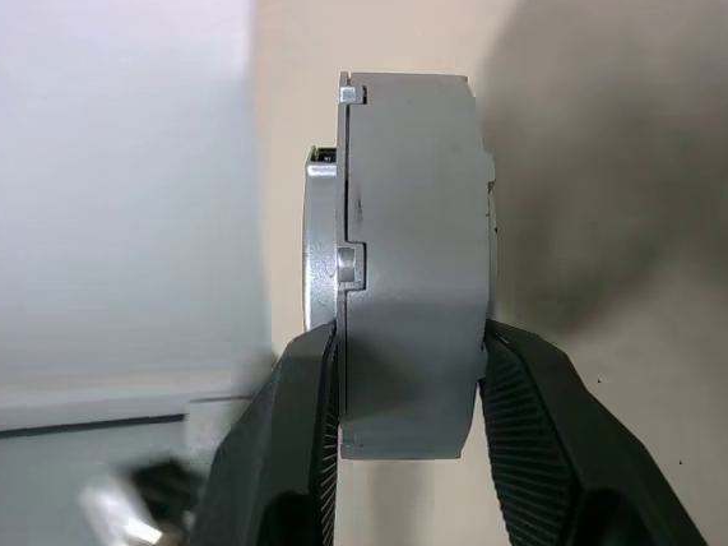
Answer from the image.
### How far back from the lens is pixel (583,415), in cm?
Around 6.8 cm

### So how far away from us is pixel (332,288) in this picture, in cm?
Around 9.4 cm

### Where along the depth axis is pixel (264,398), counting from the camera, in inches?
Around 2.8 in

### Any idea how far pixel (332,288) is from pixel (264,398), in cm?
Around 2.9 cm

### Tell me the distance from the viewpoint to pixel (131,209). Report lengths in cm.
Around 90.1 cm

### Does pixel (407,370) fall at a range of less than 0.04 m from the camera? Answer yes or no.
No

